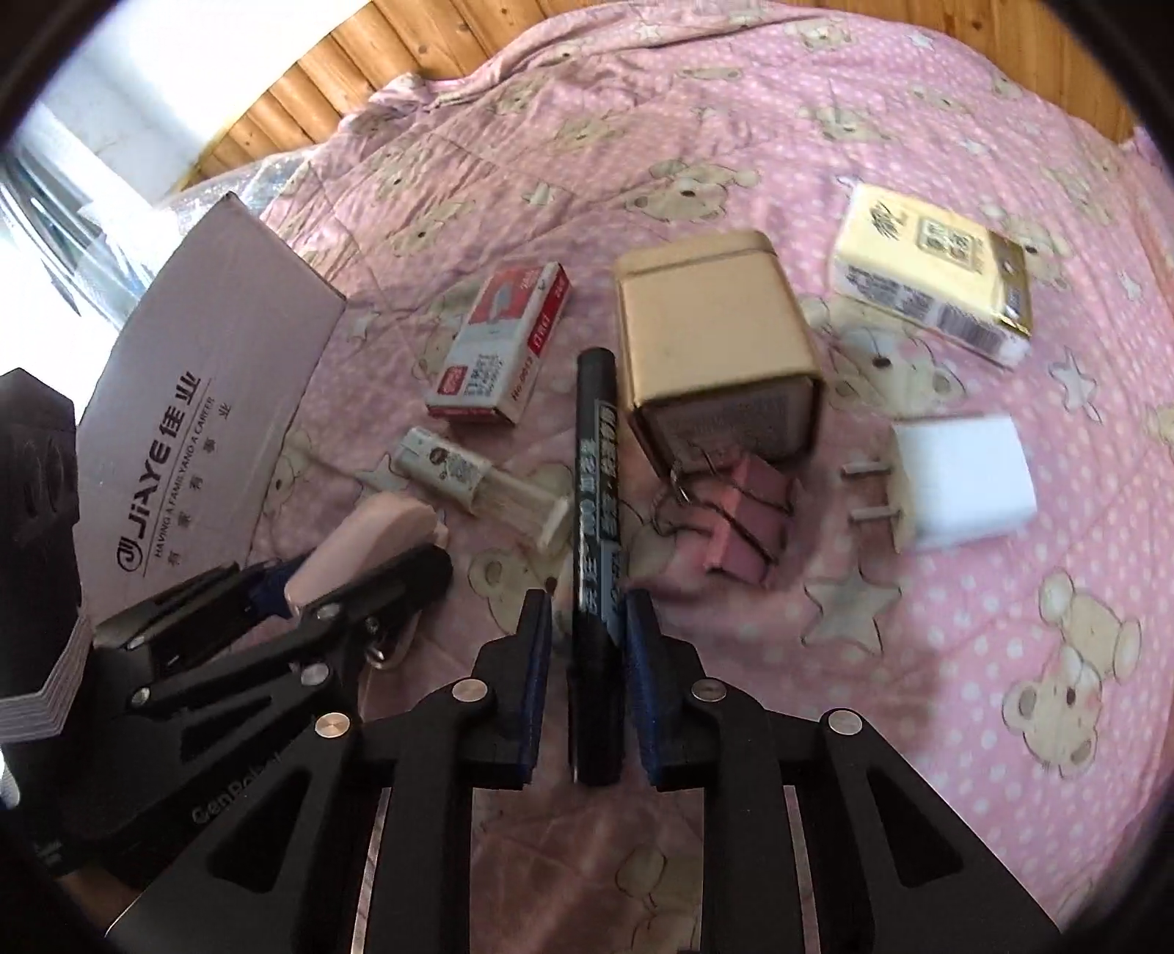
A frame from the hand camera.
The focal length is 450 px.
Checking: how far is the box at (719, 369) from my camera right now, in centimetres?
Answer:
Approx. 9.0 centimetres.
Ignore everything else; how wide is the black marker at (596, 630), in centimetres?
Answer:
Approx. 1.3 centimetres.
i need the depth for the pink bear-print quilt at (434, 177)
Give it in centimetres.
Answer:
Approx. 28.6 centimetres.
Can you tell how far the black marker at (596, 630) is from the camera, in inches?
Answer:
Approx. 4.5 inches.
